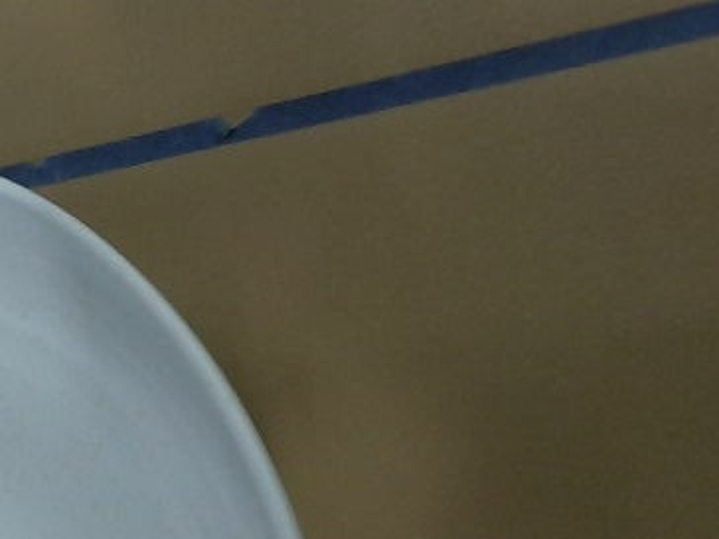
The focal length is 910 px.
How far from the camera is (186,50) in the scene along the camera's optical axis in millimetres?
304

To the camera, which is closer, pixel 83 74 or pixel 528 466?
pixel 528 466

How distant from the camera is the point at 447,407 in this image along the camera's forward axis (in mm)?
281

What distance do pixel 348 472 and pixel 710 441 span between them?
0.10m

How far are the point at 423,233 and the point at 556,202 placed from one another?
3.9 centimetres

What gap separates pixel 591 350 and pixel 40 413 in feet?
0.52

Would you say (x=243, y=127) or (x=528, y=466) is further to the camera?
(x=243, y=127)

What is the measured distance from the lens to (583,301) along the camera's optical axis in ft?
0.90

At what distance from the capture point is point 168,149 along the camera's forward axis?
305 mm

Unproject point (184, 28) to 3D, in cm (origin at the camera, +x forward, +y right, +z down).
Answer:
(30.4, -5.9, -8.2)

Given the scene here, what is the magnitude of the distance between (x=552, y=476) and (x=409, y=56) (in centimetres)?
13.3

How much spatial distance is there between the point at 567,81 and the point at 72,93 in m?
0.17

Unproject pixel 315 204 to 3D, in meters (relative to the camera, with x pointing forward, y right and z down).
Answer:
(0.292, -0.014, -0.021)

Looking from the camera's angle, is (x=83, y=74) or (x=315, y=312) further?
(x=83, y=74)

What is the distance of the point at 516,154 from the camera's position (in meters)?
0.28

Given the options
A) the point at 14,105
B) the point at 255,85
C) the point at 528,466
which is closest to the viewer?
the point at 528,466

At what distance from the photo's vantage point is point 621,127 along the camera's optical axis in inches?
10.72

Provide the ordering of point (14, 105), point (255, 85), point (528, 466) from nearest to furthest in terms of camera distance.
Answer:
point (528, 466) → point (255, 85) → point (14, 105)

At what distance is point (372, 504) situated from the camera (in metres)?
0.28

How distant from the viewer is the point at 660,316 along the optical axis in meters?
0.27

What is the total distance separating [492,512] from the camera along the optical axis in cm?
27.7

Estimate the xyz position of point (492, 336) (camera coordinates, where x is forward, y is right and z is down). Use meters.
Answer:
(0.279, 0.039, 0.020)

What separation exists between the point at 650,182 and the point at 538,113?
0.04 m
